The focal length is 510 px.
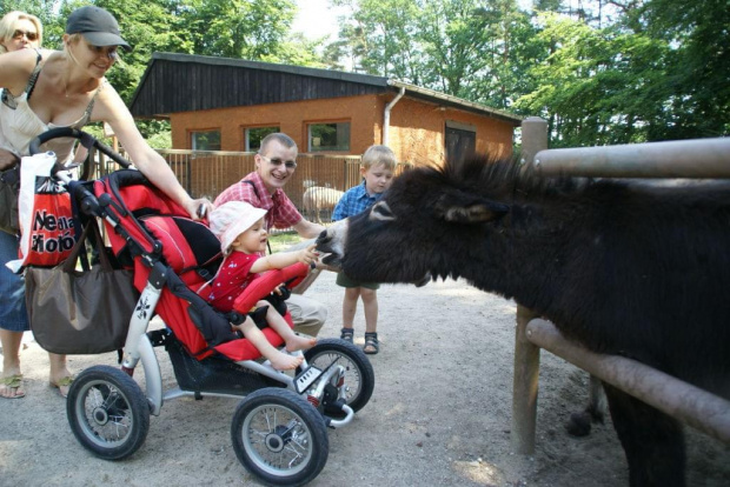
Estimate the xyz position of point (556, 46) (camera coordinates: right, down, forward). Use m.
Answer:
(13.29, -13.70, 35.44)

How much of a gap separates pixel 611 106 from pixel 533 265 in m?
12.1

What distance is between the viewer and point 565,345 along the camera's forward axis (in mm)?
2553

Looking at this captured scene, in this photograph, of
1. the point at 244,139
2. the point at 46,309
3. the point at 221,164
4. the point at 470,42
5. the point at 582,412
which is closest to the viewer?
the point at 46,309

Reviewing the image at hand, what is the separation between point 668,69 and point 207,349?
1259cm

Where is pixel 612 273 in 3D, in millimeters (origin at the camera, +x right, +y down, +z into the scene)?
(1131, 137, 2328)

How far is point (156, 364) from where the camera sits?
306 centimetres

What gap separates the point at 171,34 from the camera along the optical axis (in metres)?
29.5

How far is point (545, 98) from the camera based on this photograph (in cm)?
1652

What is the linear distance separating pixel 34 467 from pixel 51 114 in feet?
7.42

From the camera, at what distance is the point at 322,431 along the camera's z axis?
8.64 ft

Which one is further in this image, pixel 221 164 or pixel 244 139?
pixel 244 139

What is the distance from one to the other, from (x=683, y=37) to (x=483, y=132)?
10315mm

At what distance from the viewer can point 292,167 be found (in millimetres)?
3980

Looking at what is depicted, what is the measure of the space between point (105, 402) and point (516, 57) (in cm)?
4121

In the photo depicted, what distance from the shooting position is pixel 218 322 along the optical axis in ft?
9.34

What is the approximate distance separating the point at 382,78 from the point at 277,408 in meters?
13.8

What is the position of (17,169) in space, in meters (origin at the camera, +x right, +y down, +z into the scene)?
(-2.22, -0.47, 3.26)

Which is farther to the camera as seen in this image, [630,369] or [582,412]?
[582,412]

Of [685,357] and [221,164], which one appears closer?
[685,357]

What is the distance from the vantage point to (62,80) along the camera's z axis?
3.36 m

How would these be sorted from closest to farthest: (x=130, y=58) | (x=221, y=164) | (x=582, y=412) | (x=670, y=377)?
(x=670, y=377) < (x=582, y=412) < (x=221, y=164) < (x=130, y=58)

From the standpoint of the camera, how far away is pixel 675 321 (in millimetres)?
2254
